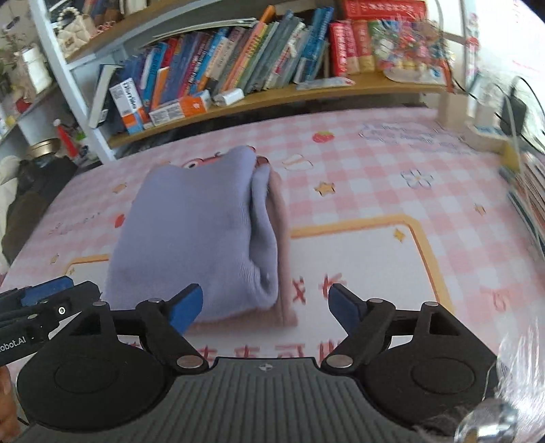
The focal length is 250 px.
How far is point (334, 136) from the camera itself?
1.297 feet

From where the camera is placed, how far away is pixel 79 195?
515 mm

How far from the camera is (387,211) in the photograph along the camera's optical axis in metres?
0.260

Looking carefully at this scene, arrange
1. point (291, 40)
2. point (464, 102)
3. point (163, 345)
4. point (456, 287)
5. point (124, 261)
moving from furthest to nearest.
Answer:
point (291, 40), point (464, 102), point (124, 261), point (456, 287), point (163, 345)

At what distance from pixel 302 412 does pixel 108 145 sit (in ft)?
2.468

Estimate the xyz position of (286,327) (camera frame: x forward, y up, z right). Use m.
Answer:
(0.201, -0.084, 0.020)

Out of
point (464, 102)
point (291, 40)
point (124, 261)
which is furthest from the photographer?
point (291, 40)

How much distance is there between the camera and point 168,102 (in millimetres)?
554

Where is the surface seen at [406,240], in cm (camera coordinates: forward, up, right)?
(22.8, -1.3, 14.4)

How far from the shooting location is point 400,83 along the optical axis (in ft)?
1.423

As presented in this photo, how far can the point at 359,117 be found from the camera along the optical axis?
1.406 feet

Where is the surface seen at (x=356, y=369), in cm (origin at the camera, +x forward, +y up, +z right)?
(5.4, -3.6, 2.3)

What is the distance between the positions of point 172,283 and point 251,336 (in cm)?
8.1

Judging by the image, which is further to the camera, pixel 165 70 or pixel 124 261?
pixel 165 70

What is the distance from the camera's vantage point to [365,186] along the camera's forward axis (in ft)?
0.965

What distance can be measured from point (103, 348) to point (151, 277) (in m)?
0.170

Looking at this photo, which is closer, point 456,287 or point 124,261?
point 456,287

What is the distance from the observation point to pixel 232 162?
0.290 meters

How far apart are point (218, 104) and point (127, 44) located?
47.7 cm

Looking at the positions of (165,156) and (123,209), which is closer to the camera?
(123,209)

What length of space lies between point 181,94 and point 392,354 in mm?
655

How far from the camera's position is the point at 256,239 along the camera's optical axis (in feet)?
0.702

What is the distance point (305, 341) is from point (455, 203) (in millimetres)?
235
